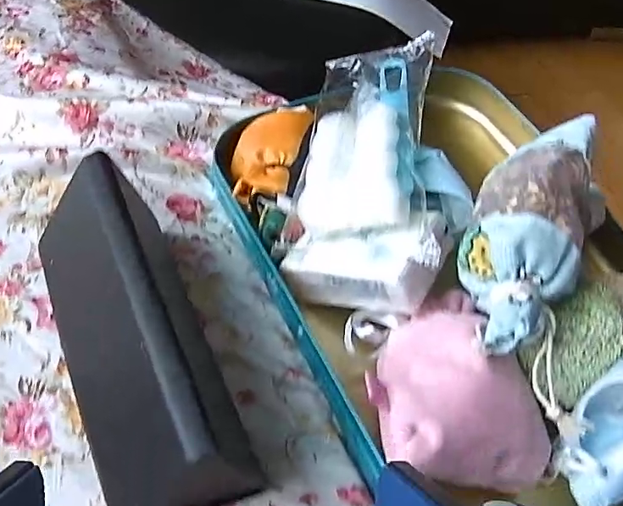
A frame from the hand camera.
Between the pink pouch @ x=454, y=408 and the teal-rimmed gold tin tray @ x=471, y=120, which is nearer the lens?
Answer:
pink pouch
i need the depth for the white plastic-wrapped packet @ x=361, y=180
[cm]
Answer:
29
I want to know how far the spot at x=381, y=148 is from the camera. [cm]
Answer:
30
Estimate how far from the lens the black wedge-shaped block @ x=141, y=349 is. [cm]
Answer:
22
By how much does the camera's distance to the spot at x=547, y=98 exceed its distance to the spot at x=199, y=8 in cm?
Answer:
40
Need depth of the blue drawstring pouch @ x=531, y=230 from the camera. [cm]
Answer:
24
